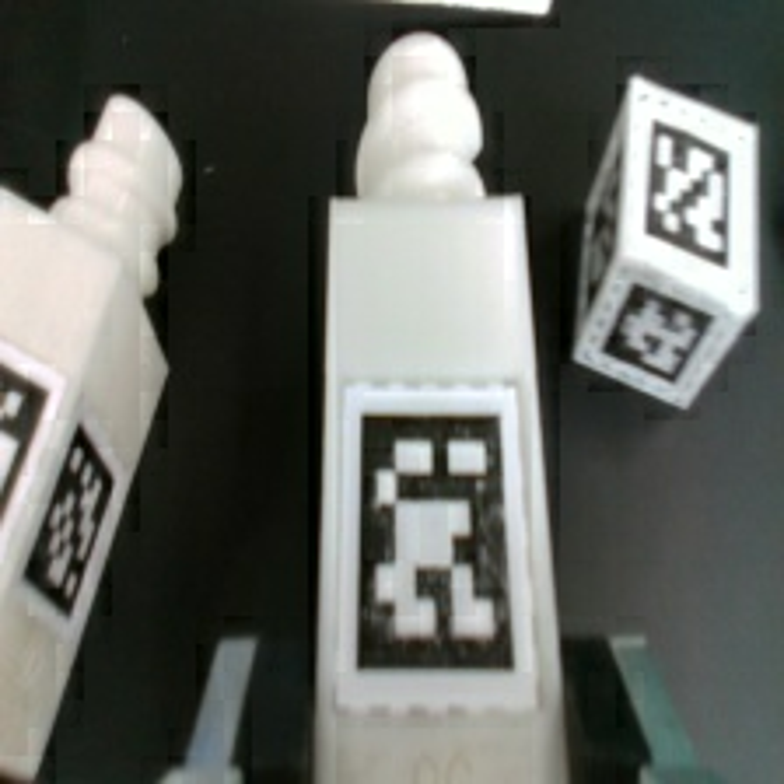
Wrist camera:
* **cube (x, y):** (666, 239)
